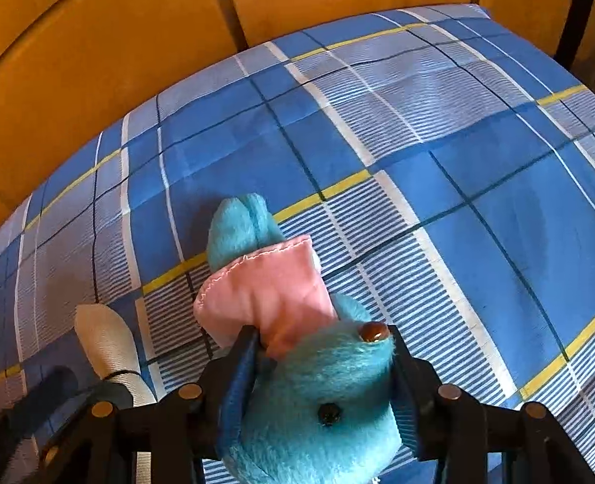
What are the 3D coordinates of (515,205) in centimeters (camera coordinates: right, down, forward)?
(13.9, -2.5, 15.9)

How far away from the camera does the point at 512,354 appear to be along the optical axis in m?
0.125

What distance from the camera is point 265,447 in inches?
3.27

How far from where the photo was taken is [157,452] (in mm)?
52

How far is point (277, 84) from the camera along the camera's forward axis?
250 millimetres

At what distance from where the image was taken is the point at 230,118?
0.241 metres

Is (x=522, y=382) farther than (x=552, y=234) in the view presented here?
No

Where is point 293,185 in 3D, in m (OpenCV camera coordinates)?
(-0.003, -0.037, 0.197)

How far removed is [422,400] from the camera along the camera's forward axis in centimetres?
7.0

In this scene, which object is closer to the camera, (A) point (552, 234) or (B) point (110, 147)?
(A) point (552, 234)

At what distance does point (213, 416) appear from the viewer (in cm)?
6.8

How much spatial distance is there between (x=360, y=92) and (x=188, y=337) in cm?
21.9

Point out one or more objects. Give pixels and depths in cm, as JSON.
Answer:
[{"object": "orange wooden headboard", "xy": [125, 27], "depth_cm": 22.7}, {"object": "small stuffed animal", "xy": [319, 410], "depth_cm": 8.5}, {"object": "bed", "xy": [548, 222], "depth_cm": 14.9}]

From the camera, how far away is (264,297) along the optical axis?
0.123 meters

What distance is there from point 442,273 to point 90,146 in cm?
37.1

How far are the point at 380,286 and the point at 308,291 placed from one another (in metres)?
0.053

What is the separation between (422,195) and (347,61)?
0.530ft
